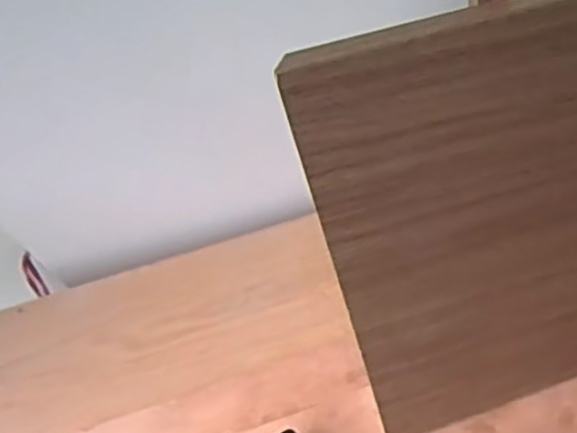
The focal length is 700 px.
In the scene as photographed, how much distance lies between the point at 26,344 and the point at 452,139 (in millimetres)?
587

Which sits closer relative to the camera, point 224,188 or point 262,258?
point 262,258

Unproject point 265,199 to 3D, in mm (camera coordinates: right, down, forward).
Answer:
(-26, -27, 1043)

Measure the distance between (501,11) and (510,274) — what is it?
25.2cm

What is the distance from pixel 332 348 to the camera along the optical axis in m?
0.767

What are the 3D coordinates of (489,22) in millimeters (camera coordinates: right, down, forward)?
(130, -126, 429)

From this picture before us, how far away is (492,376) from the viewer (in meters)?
0.675

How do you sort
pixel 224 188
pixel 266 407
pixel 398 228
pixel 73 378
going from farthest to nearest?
1. pixel 224 188
2. pixel 73 378
3. pixel 266 407
4. pixel 398 228

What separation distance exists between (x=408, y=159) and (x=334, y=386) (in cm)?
34.4

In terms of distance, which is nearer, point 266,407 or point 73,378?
point 266,407

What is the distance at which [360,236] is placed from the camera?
0.526 meters

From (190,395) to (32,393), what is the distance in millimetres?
172

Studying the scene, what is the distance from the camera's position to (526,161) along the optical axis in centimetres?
51.4

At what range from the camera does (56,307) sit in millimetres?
910

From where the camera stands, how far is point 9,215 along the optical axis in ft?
2.825

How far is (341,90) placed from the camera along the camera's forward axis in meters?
0.440

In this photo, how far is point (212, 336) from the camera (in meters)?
0.846

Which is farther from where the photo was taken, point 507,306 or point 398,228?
point 507,306

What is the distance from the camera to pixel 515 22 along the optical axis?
43.2cm

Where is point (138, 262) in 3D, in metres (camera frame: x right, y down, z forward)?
(-0.181, 0.056, 0.967)

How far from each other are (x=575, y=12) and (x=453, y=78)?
96mm

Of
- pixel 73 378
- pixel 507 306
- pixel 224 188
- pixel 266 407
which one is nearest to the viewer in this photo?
pixel 507 306

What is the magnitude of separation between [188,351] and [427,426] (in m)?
0.286
